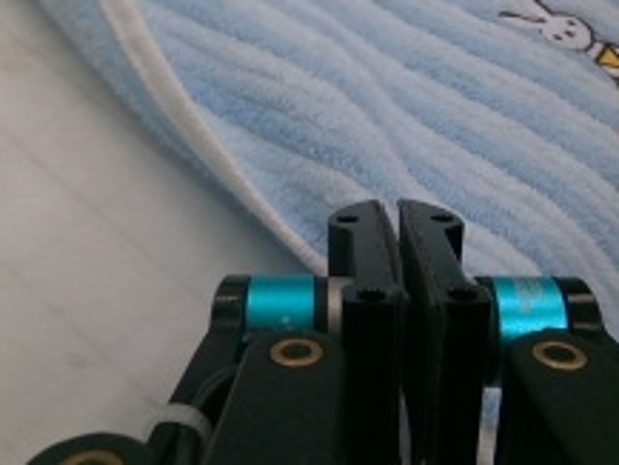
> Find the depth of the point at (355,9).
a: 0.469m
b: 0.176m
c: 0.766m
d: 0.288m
b: 0.176m
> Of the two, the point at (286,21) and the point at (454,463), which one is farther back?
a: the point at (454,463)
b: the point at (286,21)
b: the point at (286,21)
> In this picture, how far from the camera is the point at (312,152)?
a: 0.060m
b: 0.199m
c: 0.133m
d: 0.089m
c: 0.133m
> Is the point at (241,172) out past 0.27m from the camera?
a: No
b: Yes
a: No
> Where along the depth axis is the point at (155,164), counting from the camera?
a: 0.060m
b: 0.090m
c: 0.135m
c: 0.135m
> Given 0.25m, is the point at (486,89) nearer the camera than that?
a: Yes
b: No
a: Yes
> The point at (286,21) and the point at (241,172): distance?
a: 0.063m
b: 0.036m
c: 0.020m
a: 0.063m
